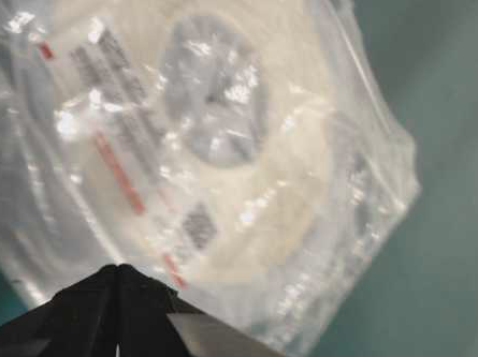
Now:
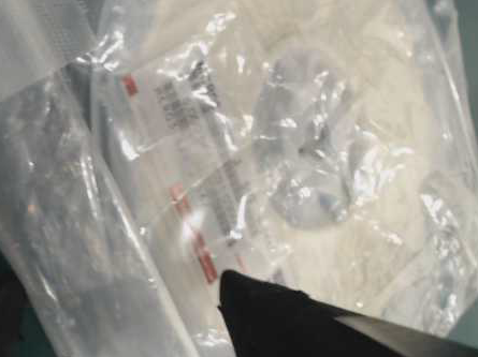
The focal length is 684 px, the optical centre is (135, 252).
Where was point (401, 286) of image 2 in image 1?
[317, 214]
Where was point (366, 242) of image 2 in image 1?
[279, 176]
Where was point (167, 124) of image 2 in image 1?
[83, 83]
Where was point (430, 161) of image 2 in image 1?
[332, 103]
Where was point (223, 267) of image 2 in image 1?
[148, 201]
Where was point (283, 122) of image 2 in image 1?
[187, 77]
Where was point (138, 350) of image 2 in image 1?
[78, 272]
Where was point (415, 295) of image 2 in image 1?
[332, 221]
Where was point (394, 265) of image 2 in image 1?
[309, 195]
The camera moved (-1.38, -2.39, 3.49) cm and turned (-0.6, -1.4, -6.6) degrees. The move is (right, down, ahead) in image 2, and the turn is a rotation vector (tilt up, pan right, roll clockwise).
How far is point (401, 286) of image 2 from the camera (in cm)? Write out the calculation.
Same point in image 1: (317, 214)
Lens distortion: small
Without the rotation = (317, 214) rotated by (0.6, 1.4, 6.6) degrees = (339, 229)
Shift in x = 339 - 401 = -62 px
Pixels from centre = 339 - 135 = 204 px
Depth = (focal length × move right - pixels from centre × move ahead) / shift = (684 × (-1.38) - 204 × 3.49) / (-62) = (-943.92 - 711.96) / (-62) = -1655.88 / (-62) = 26.7 cm
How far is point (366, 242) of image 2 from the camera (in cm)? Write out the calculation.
Same point in image 1: (279, 176)
Lens distortion: small
Without the rotation = (279, 176) rotated by (0.6, 1.4, 6.6) degrees = (305, 186)
Shift in x = 305 - 366 = -61 px
Pixels from centre = 305 - 135 = 170 px
Depth = (focal length × move right - pixels from centre × move ahead) / shift = (684 × (-1.38) - 170 × 3.49) / (-61) = (-943.92 - 593.3) / (-61) = -1537.22 / (-61) = 25.2 cm
